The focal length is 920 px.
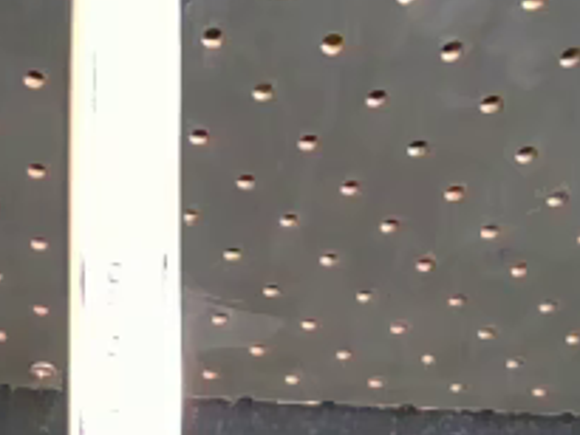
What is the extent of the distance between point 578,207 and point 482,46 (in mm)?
58

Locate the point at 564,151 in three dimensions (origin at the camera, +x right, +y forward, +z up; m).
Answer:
(0.063, 0.237, 0.015)

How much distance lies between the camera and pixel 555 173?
9.52 inches

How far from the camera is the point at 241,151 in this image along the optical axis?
0.745 ft

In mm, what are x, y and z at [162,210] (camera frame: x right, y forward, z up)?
(-12, 88, 1)

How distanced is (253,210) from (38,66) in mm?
67

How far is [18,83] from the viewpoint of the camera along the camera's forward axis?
206 mm

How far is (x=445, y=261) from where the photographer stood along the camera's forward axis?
26.0cm

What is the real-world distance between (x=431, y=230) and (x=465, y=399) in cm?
7.9

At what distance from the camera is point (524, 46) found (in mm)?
217

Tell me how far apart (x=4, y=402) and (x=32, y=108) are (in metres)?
0.111

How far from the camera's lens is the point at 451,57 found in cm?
21.7

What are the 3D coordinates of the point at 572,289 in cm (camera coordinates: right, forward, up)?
(7.5, 27.1, -2.1)

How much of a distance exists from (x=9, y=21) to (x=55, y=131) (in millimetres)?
30

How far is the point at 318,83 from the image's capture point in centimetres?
21.6

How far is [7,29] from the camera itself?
19.7 cm

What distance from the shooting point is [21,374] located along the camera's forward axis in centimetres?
27.7
